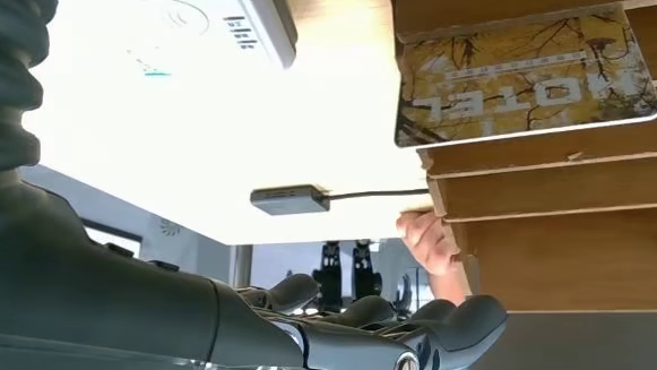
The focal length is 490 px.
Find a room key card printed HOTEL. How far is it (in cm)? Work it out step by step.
Location: (552, 75)
Edges: (400, 93), (644, 62)
Size in the image = √((644 - 400)² + (93 - 62)²) = 246 px
Real size ≈ 5.7 cm
Depth = focal length × real size / size in the image = 490 × 5.7 / 246 = 11.4 cm
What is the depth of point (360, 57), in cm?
28.1
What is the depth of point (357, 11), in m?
0.245
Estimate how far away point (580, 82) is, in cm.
11.0
